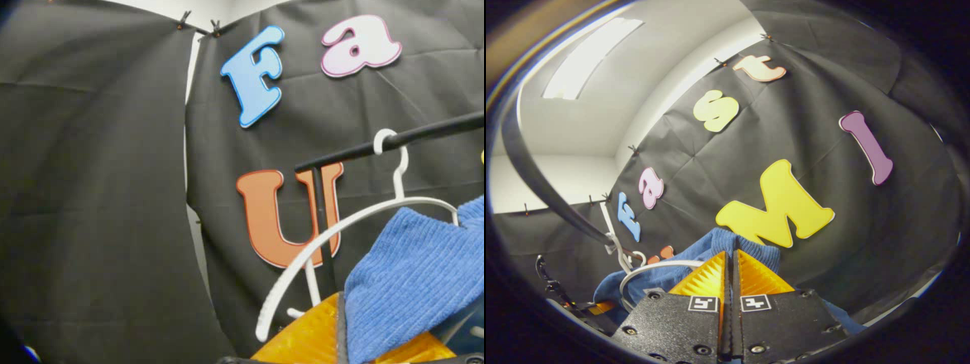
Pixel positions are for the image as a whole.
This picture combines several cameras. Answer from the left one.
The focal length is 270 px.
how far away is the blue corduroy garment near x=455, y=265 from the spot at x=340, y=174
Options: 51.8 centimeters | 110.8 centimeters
51.8 centimeters
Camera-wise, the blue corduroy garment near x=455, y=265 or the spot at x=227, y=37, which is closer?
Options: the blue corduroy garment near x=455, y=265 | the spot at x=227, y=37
the blue corduroy garment near x=455, y=265
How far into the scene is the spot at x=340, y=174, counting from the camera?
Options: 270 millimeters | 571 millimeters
571 millimeters
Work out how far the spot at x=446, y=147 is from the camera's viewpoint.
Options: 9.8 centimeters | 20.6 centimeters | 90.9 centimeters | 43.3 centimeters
43.3 centimeters
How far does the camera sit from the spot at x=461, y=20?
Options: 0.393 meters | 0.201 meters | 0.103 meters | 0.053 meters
0.393 meters
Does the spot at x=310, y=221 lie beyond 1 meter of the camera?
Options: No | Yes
No
